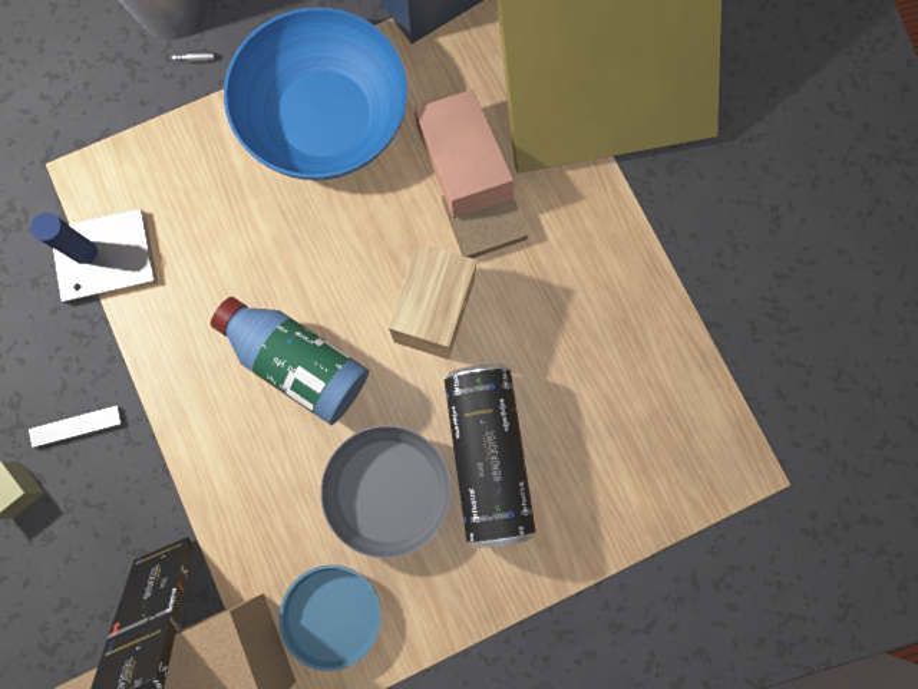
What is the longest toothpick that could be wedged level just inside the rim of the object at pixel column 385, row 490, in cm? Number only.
9.8
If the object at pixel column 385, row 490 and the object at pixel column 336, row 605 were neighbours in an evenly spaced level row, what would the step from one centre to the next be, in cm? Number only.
10.3
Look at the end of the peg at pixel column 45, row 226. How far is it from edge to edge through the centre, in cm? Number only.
2.2
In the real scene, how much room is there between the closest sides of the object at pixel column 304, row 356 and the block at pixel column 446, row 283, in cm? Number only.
3.2
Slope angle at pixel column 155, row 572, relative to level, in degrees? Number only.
61
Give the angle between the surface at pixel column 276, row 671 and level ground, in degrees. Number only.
90
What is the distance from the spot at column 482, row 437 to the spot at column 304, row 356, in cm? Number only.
14.7
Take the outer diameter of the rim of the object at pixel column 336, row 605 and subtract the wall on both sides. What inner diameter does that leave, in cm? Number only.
7.2
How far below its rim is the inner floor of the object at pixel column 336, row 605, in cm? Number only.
1.2
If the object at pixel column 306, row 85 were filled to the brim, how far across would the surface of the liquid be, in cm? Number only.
14.5
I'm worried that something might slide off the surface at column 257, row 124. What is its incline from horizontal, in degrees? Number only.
39
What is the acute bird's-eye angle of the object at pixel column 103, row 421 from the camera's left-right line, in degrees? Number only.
15
